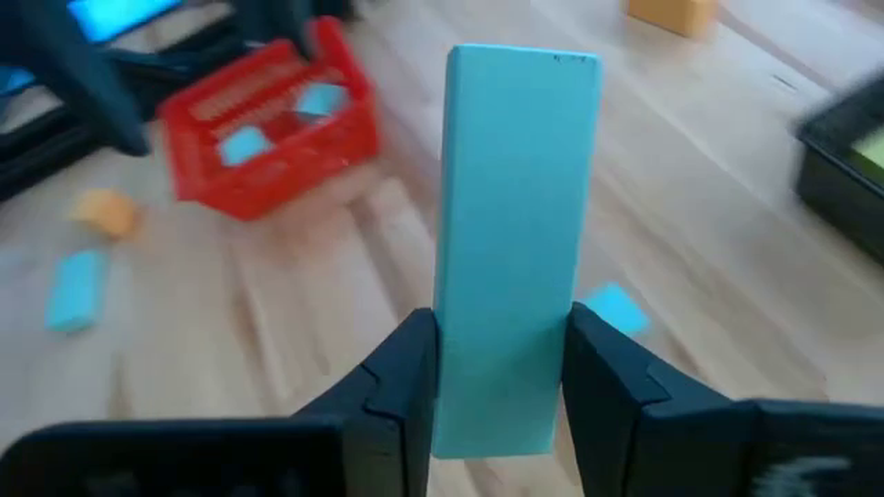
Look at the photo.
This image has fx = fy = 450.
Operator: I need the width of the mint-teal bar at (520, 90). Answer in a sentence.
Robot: The estimated width of the mint-teal bar at (520, 90) is 1 in.
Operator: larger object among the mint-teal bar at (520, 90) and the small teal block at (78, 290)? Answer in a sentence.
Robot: Of the mint-teal bar at (520, 90) and the small teal block at (78, 290), the bigger one in real life is the mint-teal bar.
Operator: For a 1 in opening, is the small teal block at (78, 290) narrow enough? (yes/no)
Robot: no
